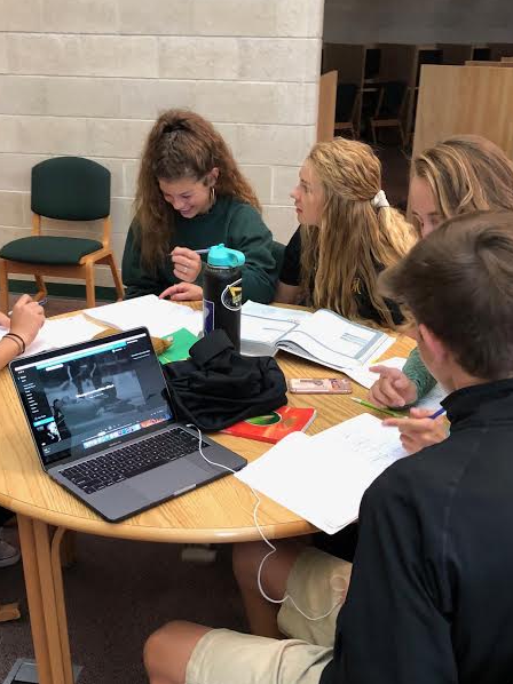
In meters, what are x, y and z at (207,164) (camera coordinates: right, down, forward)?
(-0.15, -0.55, 2.36)

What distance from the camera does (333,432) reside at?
1466mm

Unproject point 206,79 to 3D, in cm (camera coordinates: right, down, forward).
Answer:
(-25, -128, 378)

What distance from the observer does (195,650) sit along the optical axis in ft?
3.86

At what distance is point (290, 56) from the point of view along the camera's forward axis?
368cm

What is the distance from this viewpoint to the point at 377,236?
205 centimetres

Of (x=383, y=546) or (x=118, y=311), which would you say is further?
(x=118, y=311)

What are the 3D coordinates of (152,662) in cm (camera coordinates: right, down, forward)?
(-18, 55, 123)

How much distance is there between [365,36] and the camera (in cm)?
845

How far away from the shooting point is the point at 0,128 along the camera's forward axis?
4046 millimetres

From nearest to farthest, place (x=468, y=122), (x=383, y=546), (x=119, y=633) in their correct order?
(x=383, y=546)
(x=119, y=633)
(x=468, y=122)

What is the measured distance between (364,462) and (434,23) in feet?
26.5

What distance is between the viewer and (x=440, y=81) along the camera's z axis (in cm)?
465

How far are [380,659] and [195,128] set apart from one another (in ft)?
6.09

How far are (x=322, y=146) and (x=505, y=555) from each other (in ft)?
4.95

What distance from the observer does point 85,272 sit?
3.60 metres

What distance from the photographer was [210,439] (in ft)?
4.69

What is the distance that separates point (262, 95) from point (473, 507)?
3.25 metres

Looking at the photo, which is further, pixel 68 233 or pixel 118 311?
pixel 68 233

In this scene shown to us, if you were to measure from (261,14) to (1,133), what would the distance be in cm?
150

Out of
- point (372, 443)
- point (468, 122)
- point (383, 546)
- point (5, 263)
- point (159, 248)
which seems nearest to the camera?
point (383, 546)

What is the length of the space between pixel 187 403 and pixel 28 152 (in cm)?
303

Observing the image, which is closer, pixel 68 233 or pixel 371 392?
pixel 371 392
